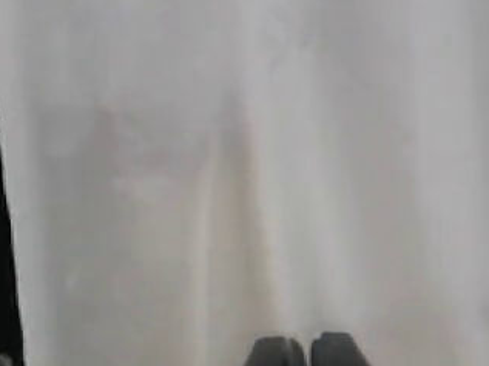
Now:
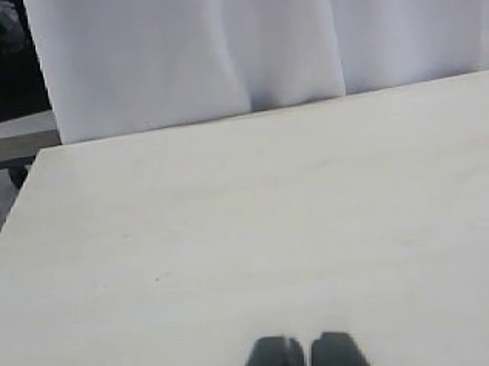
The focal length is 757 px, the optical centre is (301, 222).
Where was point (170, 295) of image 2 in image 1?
out of view
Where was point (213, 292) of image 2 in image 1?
out of view
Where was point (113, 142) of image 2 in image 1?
out of view
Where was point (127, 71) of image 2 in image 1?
out of view
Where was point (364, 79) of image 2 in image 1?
out of view
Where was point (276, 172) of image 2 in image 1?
out of view
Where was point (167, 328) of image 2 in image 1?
out of view
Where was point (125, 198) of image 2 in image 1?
out of view
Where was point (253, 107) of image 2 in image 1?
out of view
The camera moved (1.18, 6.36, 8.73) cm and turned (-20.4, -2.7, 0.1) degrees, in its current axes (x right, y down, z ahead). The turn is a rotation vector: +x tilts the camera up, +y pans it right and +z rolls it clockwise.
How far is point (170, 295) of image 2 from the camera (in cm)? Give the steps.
Match in image 1: out of view, so can't triangulate
Depth by eye ≈ 46.8 cm
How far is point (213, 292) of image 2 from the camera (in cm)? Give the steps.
Match in image 1: out of view, so can't triangulate
Depth by eye ≈ 46.4 cm
